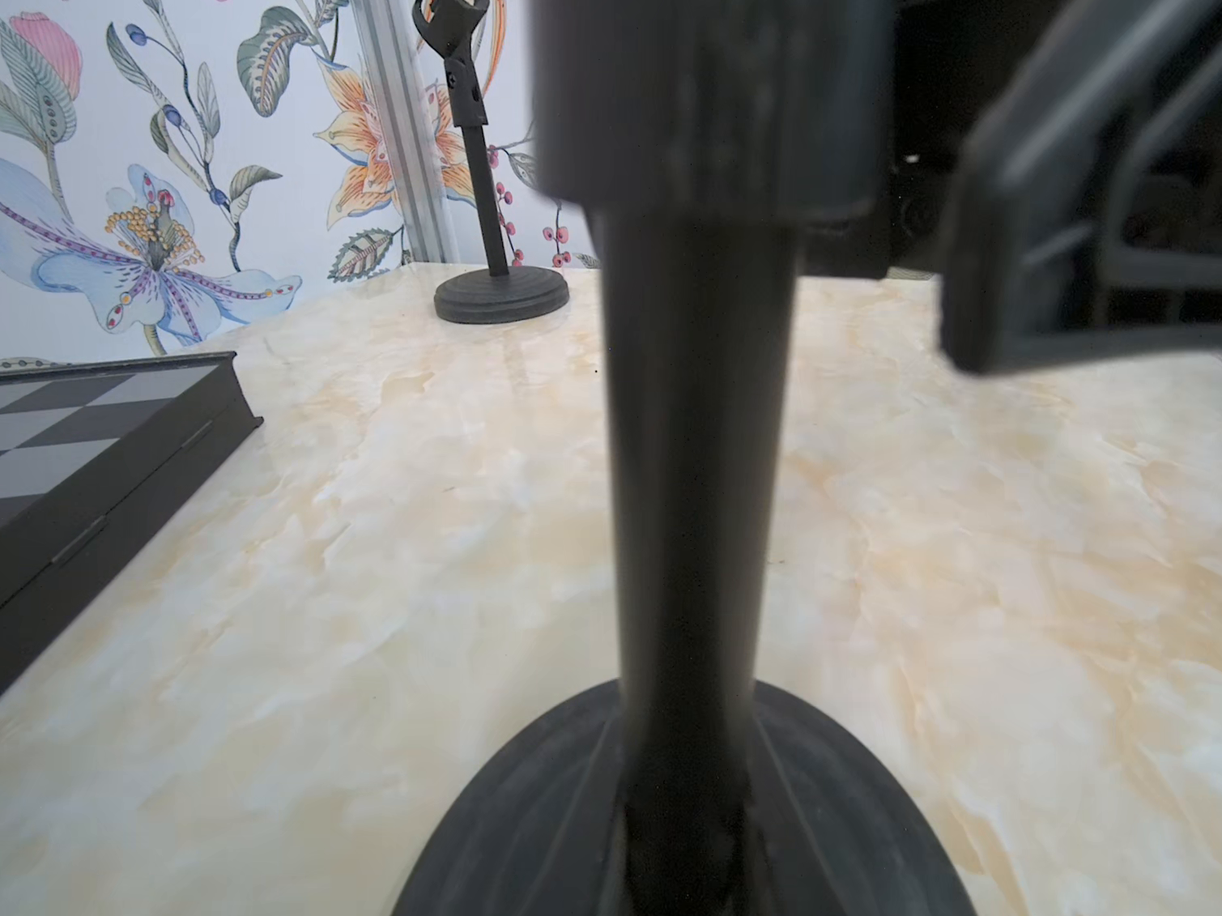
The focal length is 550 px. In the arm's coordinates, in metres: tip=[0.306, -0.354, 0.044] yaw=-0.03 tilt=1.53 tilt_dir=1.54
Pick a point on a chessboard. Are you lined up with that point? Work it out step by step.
Chessboard: pixel (64, 458)
Spot straight below the gripper: (692, 892)
Gap right in the picture ≈ -0.227 m
Gap up in the picture ≈ 0.112 m
Picture right, in the arm's axes = (cos(yaw), sin(yaw)) = (cos(-0.03), sin(-0.03)) = (1.000, -0.030)
Picture up, in the arm's axes = (-sin(yaw), cos(yaw)) = (0.030, 1.000)
Move = gap right * picture right + gap up * picture up = -0.227 * (1.000, -0.030) + 0.112 * (0.030, 1.000) = (-0.224, 0.119) m
New position = tip + move = (0.306, -0.354) + (-0.224, 0.119) = (0.082, -0.235) m
Length of the move = sqrt((-0.224)^2 + 0.119^2) = 0.254 m
Lined up (within 0.02 m)? 0.254 >= 0.02, so no
